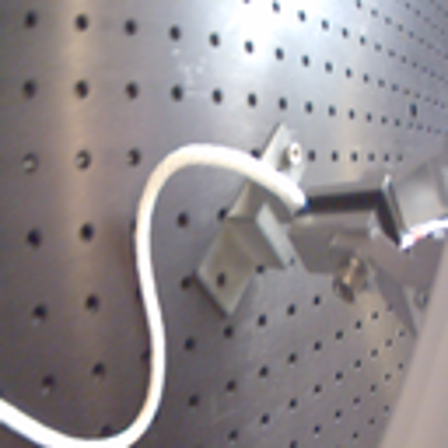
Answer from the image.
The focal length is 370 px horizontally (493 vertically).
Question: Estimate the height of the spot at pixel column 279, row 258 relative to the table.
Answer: 28 mm

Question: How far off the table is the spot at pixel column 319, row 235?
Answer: 84 mm

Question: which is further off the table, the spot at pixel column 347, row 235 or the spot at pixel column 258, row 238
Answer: the spot at pixel column 347, row 235

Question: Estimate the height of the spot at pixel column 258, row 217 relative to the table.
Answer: 28 mm

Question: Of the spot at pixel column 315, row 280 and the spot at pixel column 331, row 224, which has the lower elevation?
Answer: the spot at pixel column 315, row 280

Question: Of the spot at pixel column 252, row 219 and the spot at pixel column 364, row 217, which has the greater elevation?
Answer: the spot at pixel column 364, row 217

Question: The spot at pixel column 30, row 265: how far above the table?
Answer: 0 mm

